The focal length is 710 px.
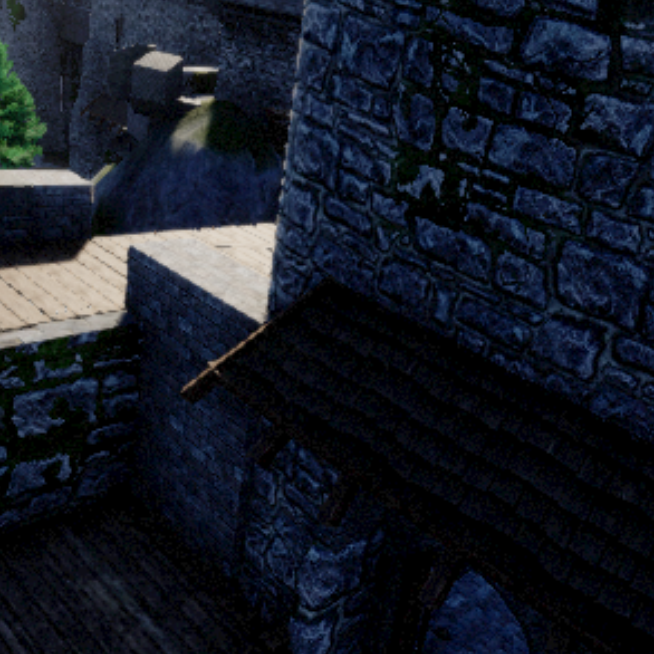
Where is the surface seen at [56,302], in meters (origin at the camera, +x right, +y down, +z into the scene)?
(-3.70, -0.39, 10.96)

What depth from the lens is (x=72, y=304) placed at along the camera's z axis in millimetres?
10947

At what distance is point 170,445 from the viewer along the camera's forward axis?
1078 cm

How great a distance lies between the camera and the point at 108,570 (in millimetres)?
10338

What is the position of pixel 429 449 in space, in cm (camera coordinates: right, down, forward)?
(97, 110, 650)

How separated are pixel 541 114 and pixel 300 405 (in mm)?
3741

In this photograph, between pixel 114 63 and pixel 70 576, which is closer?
pixel 70 576

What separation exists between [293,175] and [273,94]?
20.1 meters

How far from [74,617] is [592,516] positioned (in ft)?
22.4

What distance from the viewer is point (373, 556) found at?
916 centimetres

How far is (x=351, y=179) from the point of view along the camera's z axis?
7.35 metres

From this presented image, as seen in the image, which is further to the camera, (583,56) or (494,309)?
(494,309)

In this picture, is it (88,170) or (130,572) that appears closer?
(130,572)

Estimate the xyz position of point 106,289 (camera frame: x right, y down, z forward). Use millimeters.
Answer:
(-3233, -619, 11616)

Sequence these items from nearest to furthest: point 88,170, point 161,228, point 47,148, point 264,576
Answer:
point 264,576, point 161,228, point 88,170, point 47,148

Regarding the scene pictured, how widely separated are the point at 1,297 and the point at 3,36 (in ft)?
186

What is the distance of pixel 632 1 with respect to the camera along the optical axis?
191 inches

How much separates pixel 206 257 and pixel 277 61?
18039 millimetres

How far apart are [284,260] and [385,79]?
8.18 ft

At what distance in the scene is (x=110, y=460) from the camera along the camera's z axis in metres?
11.4

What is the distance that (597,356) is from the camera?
5.61 metres

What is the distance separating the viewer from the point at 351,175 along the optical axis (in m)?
7.34

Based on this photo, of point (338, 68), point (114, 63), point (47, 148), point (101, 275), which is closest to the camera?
point (338, 68)
